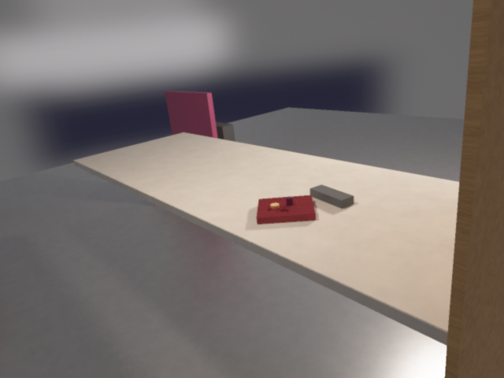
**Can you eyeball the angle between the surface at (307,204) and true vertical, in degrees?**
90

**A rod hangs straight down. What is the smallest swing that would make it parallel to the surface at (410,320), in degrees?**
1

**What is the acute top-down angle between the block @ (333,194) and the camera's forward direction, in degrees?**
29

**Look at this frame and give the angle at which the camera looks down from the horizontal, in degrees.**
20

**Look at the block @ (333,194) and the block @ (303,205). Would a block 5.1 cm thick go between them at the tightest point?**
No

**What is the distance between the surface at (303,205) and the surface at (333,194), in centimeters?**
10.9

